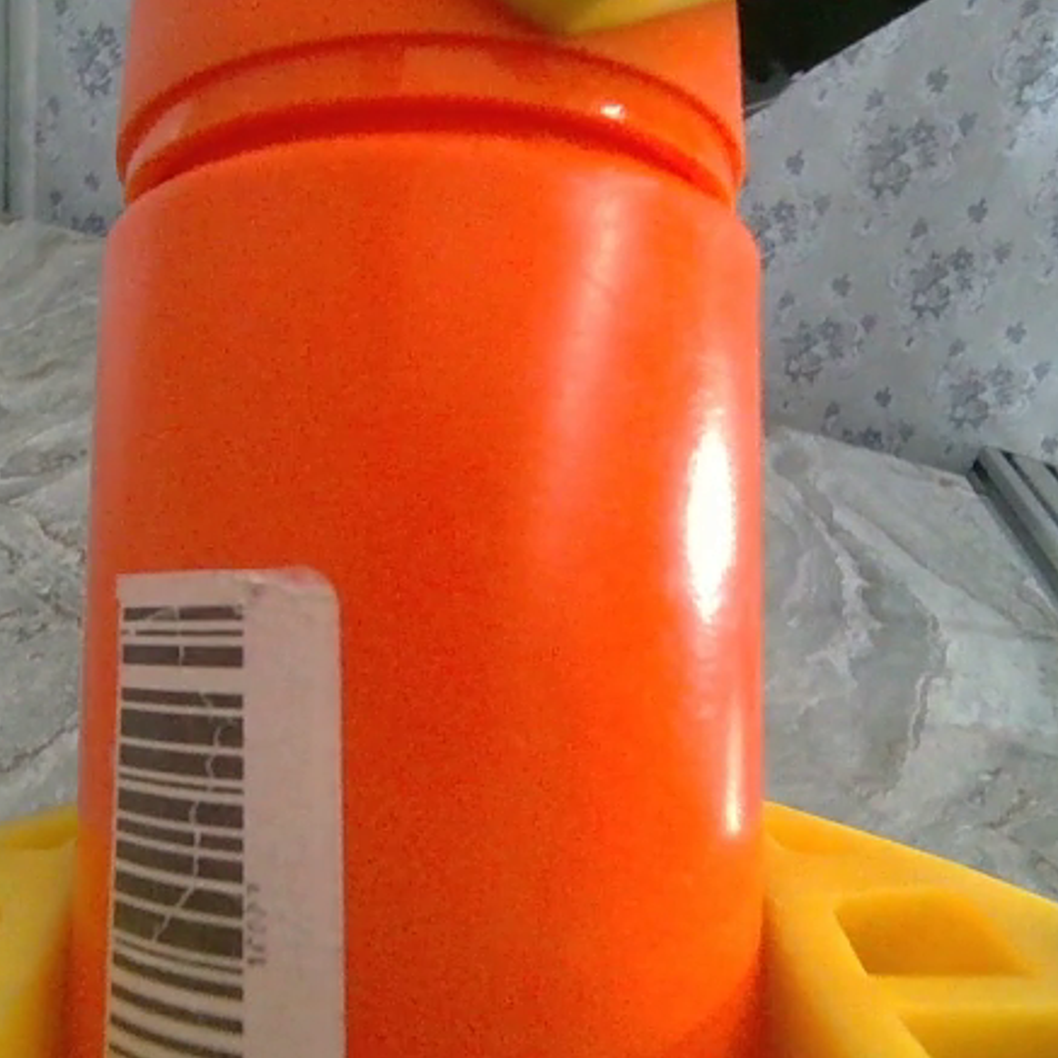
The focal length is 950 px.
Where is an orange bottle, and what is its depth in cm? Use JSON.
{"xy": [422, 788], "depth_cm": 5.6}
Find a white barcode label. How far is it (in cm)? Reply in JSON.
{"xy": [228, 807], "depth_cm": 5.8}
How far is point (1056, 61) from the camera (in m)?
0.545
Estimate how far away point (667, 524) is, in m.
0.061
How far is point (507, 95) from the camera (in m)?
0.061
